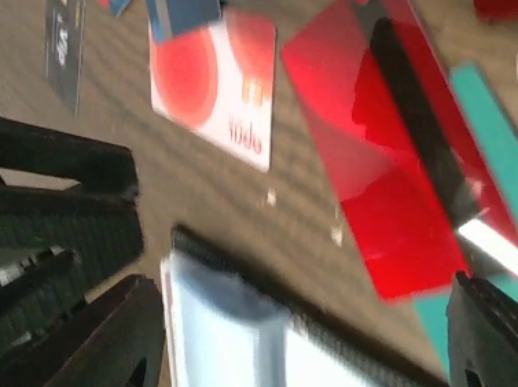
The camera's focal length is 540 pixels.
Prompt: Horizontally, is the red card @ column 404, row 165 to the left or right of the gripper in the frame?
Response: Right

Prompt: Camera stays still; the thin credit card @ column 66, row 3 moves. Right or left to be horizontally centred?
Response: Right

Prompt: Considering only the image's vertical axis, to reach the red card @ column 404, row 165, which way does the thin credit card @ column 66, row 3 need to move?
Response: Down

Prompt: If the gripper picked up the thin credit card @ column 66, row 3, would it bring it closer to the camera or farther from the camera to place it at the red card @ column 404, row 165?
Response: Closer

